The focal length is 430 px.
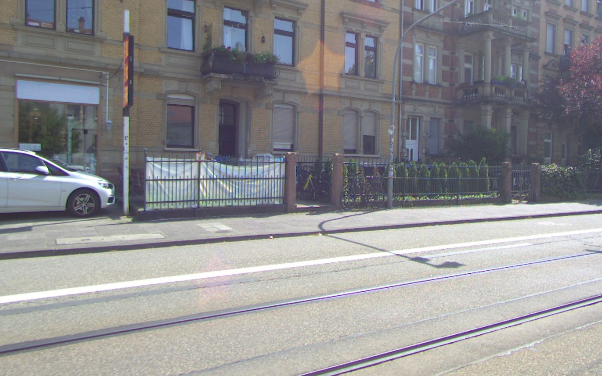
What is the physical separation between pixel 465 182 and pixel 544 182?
13.7 feet

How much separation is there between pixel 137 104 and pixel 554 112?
2189 centimetres

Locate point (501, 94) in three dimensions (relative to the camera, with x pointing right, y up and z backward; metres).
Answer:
(11.04, 4.96, -23.94)

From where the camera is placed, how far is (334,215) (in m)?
11.2

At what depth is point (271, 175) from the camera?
12051 millimetres

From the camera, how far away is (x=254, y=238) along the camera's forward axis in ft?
27.9

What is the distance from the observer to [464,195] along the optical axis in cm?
1646

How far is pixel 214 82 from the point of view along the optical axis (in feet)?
52.7

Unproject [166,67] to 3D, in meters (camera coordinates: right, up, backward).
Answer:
(-5.12, 4.40, -16.00)

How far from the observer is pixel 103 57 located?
1467cm

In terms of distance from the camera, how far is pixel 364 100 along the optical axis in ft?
69.4

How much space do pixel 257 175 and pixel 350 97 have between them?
33.7 ft

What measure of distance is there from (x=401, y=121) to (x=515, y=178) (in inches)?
238

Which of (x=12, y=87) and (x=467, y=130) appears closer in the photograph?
(x=12, y=87)

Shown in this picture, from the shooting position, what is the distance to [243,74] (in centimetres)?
1656

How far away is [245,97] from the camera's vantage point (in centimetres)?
1792

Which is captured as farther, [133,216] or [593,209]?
[593,209]

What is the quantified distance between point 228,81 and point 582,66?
19596mm

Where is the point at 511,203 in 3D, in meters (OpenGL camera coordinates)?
(7.74, -0.53, -16.28)

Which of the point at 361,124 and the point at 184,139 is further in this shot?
the point at 361,124

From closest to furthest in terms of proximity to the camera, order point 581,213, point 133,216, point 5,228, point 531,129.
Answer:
point 5,228
point 133,216
point 581,213
point 531,129

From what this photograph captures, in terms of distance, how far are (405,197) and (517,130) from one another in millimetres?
14209

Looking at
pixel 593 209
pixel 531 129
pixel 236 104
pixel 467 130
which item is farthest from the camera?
pixel 531 129
